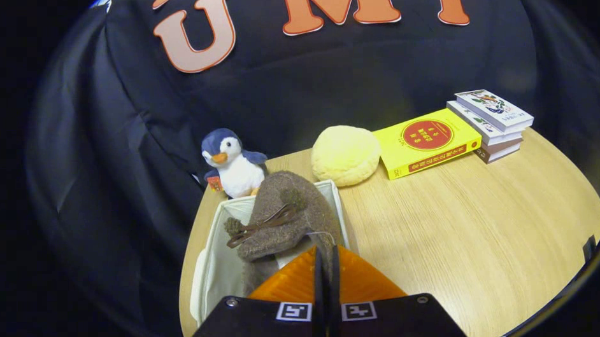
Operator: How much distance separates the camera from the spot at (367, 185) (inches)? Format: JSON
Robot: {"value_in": 17.9}
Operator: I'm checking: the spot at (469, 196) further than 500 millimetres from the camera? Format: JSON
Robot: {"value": false}
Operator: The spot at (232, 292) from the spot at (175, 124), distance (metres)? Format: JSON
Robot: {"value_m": 0.769}
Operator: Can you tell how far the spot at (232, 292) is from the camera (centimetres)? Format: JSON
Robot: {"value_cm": 24.1}
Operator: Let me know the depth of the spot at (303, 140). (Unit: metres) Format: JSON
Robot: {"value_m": 0.734}
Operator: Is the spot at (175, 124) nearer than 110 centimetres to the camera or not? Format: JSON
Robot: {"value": true}
